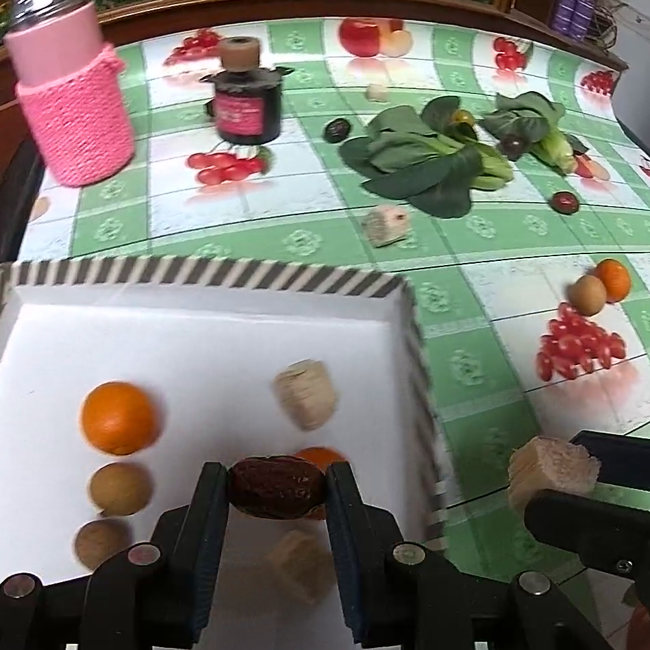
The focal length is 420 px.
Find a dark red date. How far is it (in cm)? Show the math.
Pixel: (276, 488)
Endpoints: (276, 455), (276, 520)
Size in pixels = 520 - 455 = 65 px
Physical size ≈ 1.8 cm
Distance from the camera = focal length * physical size / size in pixels = 420 * 1.8 / 65 = 11.6 cm
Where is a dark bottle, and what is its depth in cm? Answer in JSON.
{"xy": [246, 98], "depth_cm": 27.9}
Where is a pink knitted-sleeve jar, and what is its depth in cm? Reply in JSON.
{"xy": [74, 81], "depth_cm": 21.6}
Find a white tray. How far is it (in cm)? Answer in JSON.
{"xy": [193, 341], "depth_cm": 21.8}
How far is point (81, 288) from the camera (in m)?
0.21
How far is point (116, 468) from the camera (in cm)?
16.6
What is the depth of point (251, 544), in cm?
16.9
